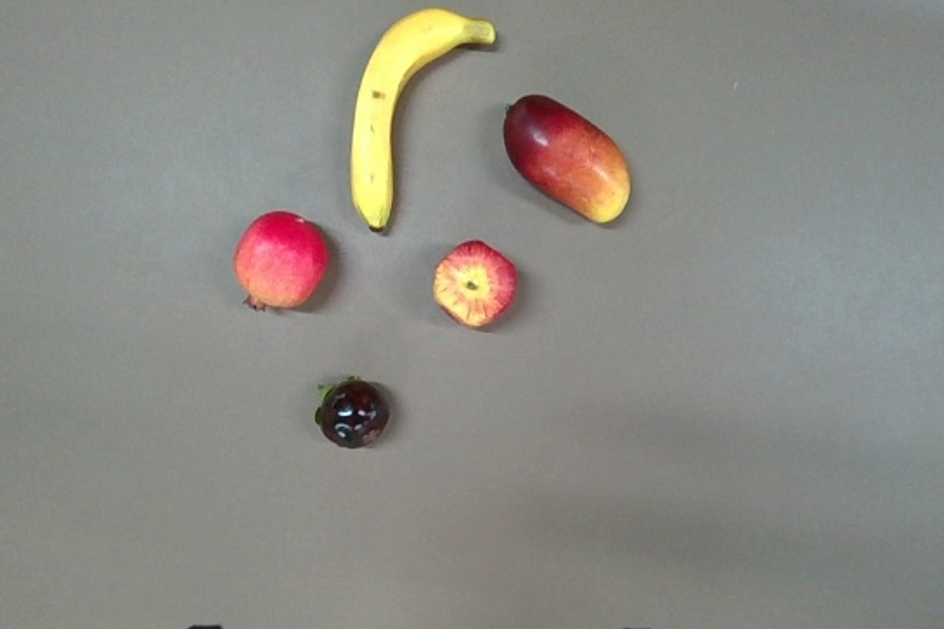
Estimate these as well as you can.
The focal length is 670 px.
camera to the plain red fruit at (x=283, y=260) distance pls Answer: 0.543m, roughly.
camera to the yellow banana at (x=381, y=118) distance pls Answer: 0.546m, roughly.
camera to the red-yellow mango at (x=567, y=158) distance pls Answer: 0.526m, roughly.
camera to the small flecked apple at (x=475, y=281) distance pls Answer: 0.537m, roughly.
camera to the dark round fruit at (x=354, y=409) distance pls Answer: 0.575m, roughly.
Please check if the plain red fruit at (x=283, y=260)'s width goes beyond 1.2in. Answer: yes
